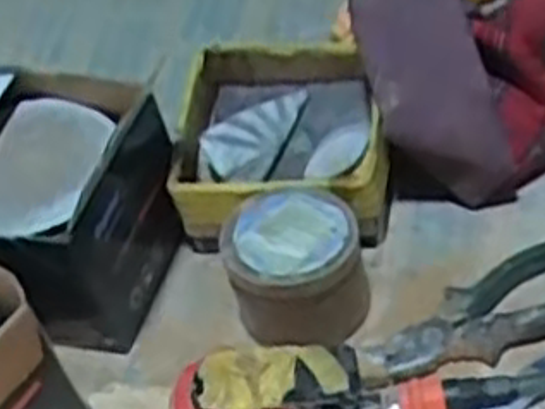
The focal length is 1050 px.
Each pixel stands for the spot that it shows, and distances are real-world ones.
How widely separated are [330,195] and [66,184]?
158 millimetres

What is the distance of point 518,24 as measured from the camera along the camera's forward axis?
736 millimetres

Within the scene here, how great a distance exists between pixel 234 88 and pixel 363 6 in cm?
12.8

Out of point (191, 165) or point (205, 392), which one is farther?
point (191, 165)

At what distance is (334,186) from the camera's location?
2.145 ft

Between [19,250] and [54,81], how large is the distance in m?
0.14

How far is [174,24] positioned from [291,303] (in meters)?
0.36

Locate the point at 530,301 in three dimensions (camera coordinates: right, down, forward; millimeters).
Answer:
(155, 58, 621)

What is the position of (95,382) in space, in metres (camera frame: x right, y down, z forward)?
(-0.110, 0.112, 0.669)

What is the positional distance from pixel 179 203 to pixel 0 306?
0.13 metres

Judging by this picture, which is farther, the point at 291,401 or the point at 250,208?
the point at 250,208

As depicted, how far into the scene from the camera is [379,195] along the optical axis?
0.67 m

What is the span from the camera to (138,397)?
2.132 ft

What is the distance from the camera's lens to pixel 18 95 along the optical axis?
0.71 meters

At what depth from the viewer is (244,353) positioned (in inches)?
21.55

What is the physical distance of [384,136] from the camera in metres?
0.68

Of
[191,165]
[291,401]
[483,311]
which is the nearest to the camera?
[291,401]

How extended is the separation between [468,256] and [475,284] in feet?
0.07

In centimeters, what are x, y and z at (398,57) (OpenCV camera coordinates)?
(7.9, -9.2, 66.3)

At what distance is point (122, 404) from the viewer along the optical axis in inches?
25.59

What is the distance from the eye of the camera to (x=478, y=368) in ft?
2.02

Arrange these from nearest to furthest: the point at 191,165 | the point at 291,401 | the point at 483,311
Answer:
1. the point at 291,401
2. the point at 483,311
3. the point at 191,165
